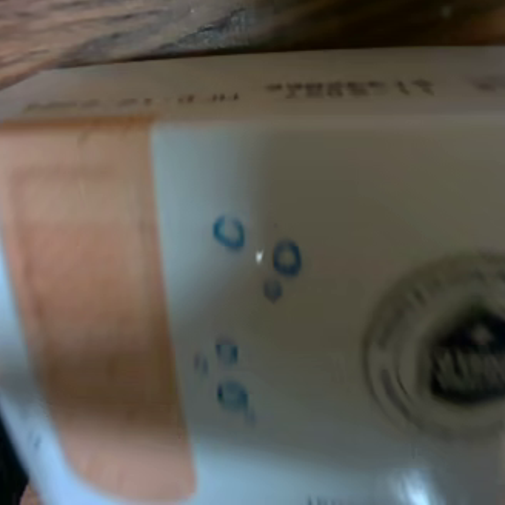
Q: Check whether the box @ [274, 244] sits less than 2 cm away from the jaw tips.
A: no
